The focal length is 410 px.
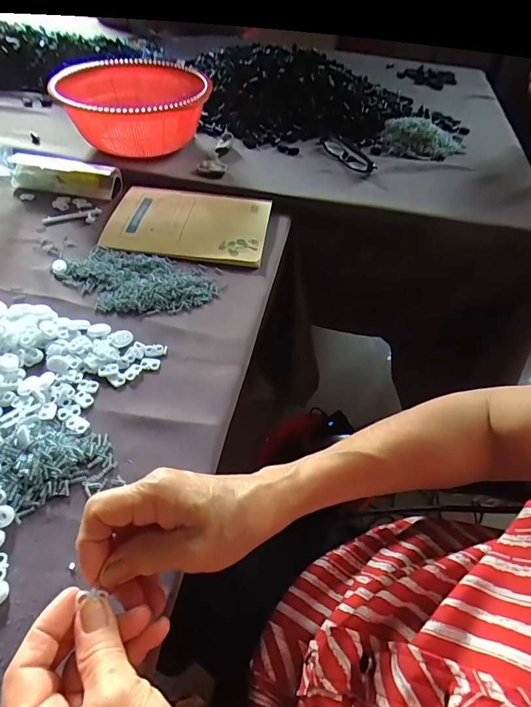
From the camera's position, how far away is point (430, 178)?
69.5 cm

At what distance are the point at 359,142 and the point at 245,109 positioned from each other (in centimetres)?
21.6

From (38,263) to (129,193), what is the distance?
0.581 ft

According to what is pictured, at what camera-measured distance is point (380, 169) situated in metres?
0.684

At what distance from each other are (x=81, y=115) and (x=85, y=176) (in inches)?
3.40

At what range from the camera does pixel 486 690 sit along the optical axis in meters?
0.213

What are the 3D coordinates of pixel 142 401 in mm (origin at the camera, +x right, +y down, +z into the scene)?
(-112, 44, 374)

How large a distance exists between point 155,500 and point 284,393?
0.722m

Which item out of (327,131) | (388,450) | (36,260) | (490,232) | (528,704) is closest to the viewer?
(528,704)

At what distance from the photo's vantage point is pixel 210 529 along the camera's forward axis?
0.233 metres

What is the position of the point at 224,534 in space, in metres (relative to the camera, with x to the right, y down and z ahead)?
(-0.023, 0.103, 0.235)

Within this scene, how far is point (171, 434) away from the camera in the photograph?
357 millimetres

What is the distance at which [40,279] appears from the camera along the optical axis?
478 millimetres

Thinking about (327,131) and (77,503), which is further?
(327,131)

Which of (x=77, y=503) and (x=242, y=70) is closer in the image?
(x=77, y=503)

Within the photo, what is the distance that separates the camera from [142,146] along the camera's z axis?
2.061ft

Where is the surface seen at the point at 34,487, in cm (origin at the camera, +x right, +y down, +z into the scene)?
(-17.5, 10.2, 31.3)

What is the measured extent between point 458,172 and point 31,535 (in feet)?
2.506

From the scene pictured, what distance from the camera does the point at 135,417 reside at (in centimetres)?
36.3

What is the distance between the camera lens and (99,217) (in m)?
0.571

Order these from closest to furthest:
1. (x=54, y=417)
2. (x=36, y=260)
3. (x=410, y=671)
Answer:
(x=410, y=671)
(x=54, y=417)
(x=36, y=260)

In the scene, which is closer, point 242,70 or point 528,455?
point 528,455

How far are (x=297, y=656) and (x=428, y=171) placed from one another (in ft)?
2.301
